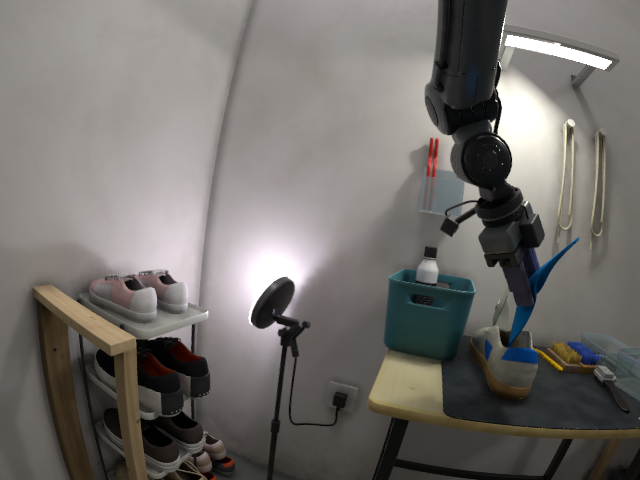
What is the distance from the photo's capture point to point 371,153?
31.08 inches

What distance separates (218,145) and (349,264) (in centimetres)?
54.9

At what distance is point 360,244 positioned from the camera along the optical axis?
2.634ft

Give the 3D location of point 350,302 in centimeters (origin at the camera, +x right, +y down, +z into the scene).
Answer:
(7.9, 16.1, 81.3)

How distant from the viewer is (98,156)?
556 mm

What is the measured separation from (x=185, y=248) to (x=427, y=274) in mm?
666

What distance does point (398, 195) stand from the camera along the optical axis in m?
0.770

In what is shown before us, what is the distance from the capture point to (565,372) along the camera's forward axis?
47.8 cm

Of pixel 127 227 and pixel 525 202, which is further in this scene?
pixel 127 227

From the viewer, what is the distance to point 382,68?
77.3 centimetres

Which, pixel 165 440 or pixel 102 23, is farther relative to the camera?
pixel 165 440

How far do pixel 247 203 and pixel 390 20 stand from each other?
68.6 centimetres

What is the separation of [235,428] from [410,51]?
1.296m

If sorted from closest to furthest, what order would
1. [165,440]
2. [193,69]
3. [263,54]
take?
[165,440] → [193,69] → [263,54]

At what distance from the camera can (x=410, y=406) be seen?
0.378 metres

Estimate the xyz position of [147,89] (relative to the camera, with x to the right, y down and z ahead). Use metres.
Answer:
(-0.415, -0.362, 0.636)

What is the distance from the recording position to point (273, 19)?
88.0 centimetres

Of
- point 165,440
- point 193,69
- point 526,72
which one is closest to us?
point 165,440

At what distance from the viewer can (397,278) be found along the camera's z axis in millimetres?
668

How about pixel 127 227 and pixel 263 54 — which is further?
pixel 263 54

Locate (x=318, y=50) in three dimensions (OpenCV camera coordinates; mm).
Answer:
(-4, -558, 831)

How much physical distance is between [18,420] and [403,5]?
4.667ft

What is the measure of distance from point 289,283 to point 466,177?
1.637 ft
